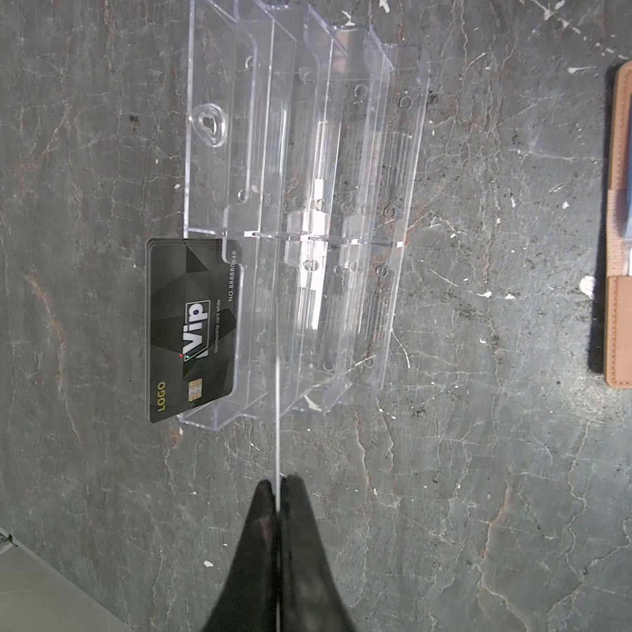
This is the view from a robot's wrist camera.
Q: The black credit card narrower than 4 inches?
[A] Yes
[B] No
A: A
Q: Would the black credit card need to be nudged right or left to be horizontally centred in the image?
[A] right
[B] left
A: A
